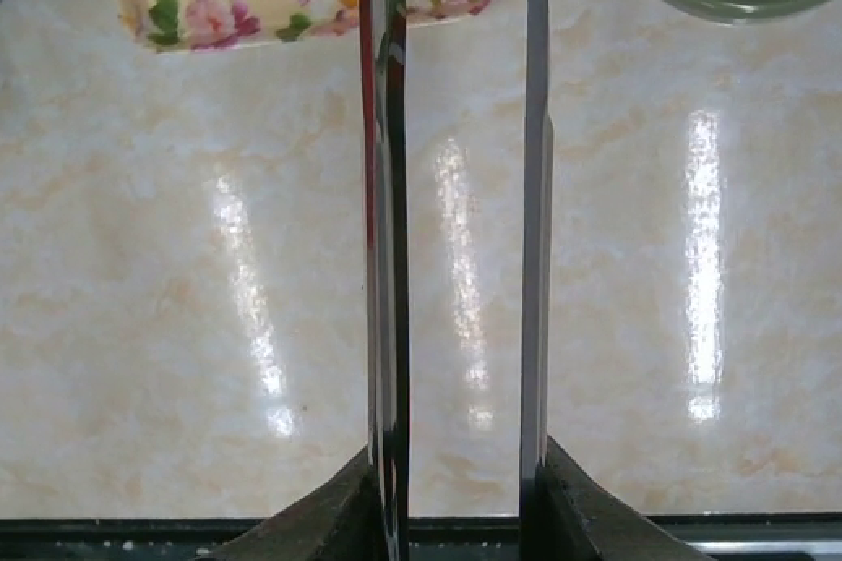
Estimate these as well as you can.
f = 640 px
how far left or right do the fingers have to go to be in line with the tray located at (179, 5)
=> 16.4 centimetres left
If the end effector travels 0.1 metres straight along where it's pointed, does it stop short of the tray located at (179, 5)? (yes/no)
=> Yes
